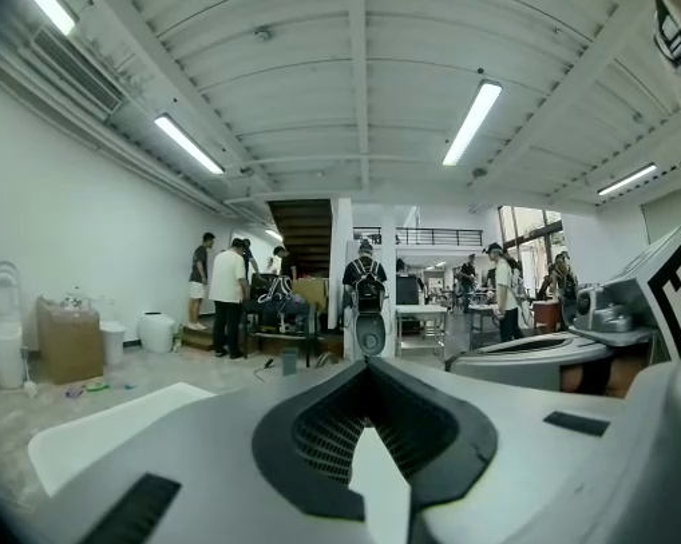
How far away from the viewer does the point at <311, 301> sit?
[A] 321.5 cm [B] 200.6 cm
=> A
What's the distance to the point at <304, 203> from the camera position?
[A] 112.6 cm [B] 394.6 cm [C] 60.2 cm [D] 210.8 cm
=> B
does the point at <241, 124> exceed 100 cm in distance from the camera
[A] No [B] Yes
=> B
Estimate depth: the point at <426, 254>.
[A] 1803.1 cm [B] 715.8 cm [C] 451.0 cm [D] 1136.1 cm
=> C
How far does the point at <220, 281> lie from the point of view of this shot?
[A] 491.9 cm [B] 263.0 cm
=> B
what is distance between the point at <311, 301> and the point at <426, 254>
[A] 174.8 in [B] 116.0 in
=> B
